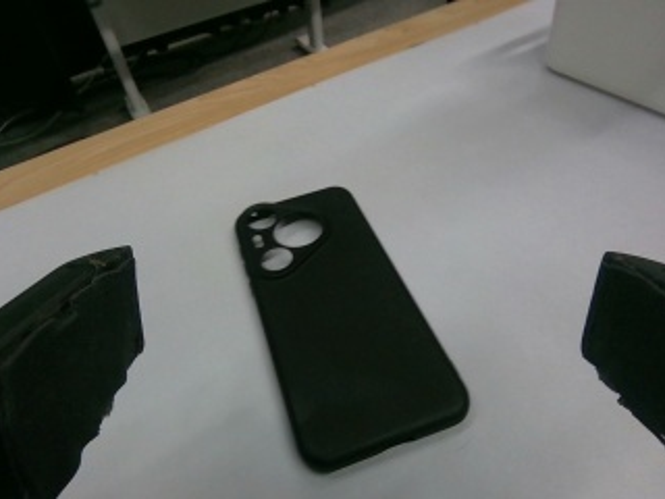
Report the depth value at the black phone case.
about 22.1 cm

How wide is the black phone case, so I know how far to open the claw?
about 7.4 cm

